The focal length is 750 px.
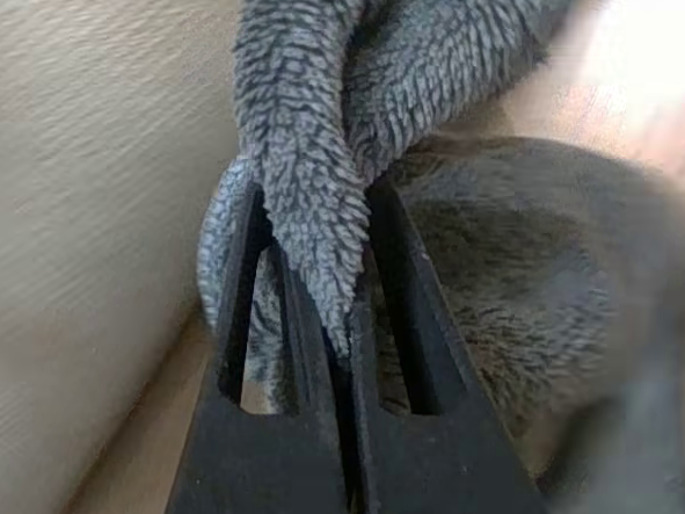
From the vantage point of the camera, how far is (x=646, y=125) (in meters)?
0.24

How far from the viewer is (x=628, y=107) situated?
9.39 inches

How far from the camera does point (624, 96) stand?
23.9 centimetres

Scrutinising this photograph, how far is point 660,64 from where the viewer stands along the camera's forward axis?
0.23 metres

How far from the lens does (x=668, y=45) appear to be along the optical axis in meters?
0.23

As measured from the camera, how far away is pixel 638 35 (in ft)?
0.76

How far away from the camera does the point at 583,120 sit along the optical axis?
0.809ft
